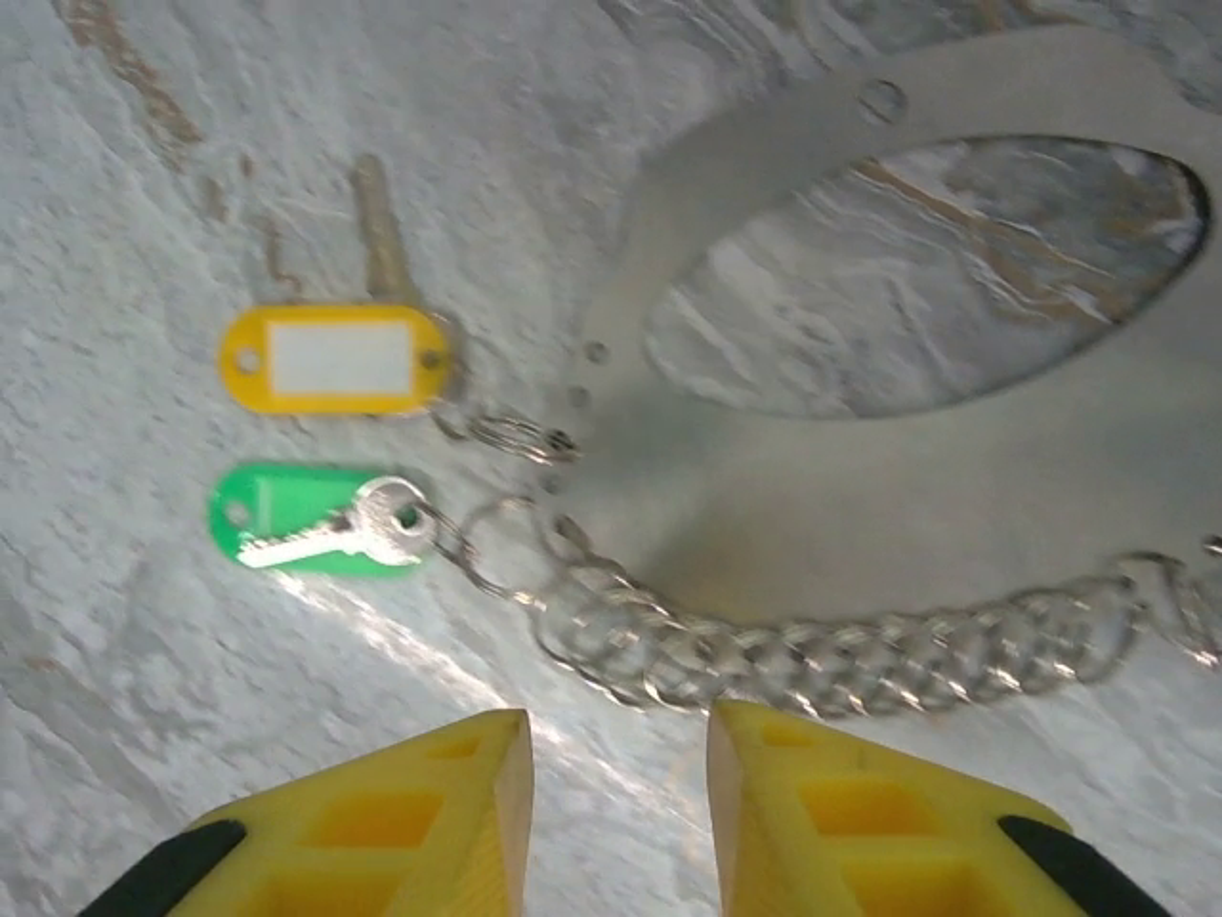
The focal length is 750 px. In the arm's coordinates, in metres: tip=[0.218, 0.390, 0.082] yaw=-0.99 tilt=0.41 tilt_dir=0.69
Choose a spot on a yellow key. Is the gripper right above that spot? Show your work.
Yellow key: pixel (335, 358)
Spot straight below the gripper: (634, 615)
Gap right in the image: about -0.061 m
Gap up in the image: about 0.054 m
Image right, in the arm's axes = (cos(yaw), sin(yaw)) = (cos(-0.99), sin(-0.99)) = (0.549, -0.836)
Image up, in the arm's axes = (-sin(yaw), cos(yaw)) = (0.836, 0.549)
Move = gap right * image right + gap up * image up = -0.061 * (0.549, -0.836) + 0.054 * (0.836, 0.549) = (0.012, 0.081) m
New position = tip + move = (0.218, 0.390) + (0.012, 0.081) = (0.230, 0.471) m
Length of the move = sqrt(0.012^2 + 0.081^2) = 0.082 m
Lined up (within 0.02 m)? 0.082 >= 0.02, so no
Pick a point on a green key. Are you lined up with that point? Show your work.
Green key: pixel (308, 518)
Spot straight below the gripper: (634, 615)
Gap right in the image: about -0.069 m
Gap up in the image: about 0.021 m
Image right, in the arm's axes = (cos(yaw), sin(yaw)) = (cos(-0.99), sin(-0.99)) = (0.549, -0.836)
Image up, in the arm's axes = (-sin(yaw), cos(yaw)) = (0.836, 0.549)
Move = gap right * image right + gap up * image up = -0.069 * (0.549, -0.836) + 0.021 * (0.836, 0.549) = (-0.020, 0.069) m
New position = tip + move = (0.218, 0.390) + (-0.020, 0.069) = (0.198, 0.459) m
Length of the move = sqrt((-0.020)^2 + 0.069^2) = 0.072 m
Lined up (within 0.02 m)? 0.072 >= 0.02, so no
